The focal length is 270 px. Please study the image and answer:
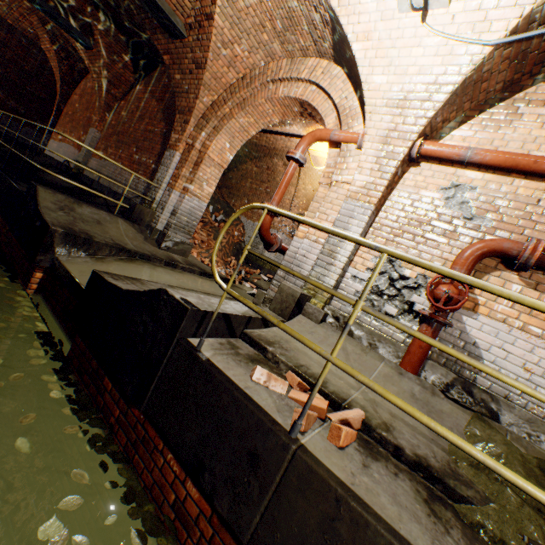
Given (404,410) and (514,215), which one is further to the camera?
(514,215)

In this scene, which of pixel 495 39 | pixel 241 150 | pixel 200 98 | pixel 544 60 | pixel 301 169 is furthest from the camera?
pixel 241 150

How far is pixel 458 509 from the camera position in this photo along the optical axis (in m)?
1.79

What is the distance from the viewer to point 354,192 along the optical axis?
13.2 feet

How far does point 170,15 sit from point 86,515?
7.79m

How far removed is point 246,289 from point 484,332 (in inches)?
233

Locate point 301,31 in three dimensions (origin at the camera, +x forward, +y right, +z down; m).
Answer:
(4.79, 0.52, -4.25)

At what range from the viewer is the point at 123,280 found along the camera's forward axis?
3.23 meters

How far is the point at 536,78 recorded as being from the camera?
337 cm

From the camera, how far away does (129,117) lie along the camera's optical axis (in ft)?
28.5

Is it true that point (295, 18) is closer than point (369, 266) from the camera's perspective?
No

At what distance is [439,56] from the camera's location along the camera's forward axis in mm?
3254

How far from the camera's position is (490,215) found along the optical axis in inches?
130

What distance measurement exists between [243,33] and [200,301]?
5.52 meters

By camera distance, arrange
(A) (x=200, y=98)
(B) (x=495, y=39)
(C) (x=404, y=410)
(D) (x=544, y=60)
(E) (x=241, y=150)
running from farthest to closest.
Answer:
(E) (x=241, y=150) > (A) (x=200, y=98) > (D) (x=544, y=60) > (B) (x=495, y=39) > (C) (x=404, y=410)

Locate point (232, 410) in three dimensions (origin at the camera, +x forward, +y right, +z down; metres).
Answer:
(1.89, -0.27, 0.96)

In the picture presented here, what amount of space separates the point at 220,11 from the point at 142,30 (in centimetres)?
360

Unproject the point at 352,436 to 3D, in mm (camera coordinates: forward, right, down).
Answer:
(2004, 586, 1205)

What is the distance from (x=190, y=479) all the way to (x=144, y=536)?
1.48 feet

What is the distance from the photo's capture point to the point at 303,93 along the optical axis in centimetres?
525

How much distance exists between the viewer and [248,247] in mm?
2215

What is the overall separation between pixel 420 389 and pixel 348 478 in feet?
6.12

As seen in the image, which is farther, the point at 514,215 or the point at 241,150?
the point at 241,150
